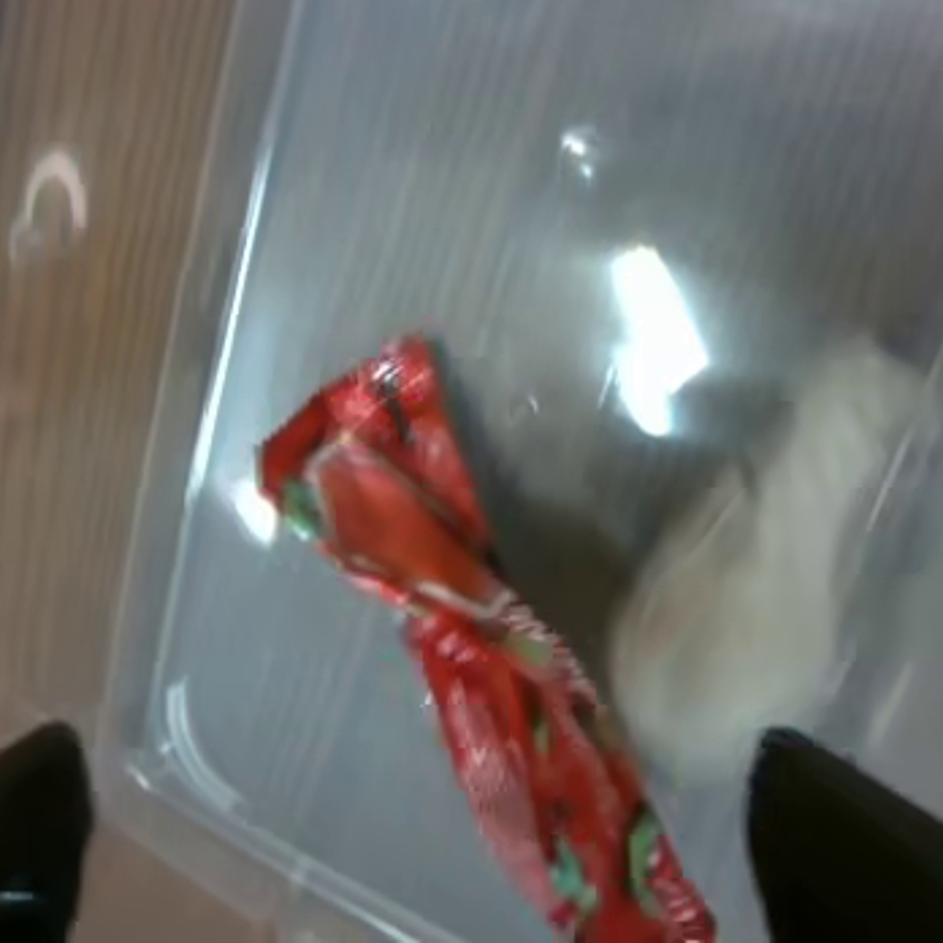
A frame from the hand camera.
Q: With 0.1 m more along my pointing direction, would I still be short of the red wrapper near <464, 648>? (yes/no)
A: no
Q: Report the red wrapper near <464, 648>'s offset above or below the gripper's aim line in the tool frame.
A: 0.048 m down
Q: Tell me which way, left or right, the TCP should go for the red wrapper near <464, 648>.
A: right
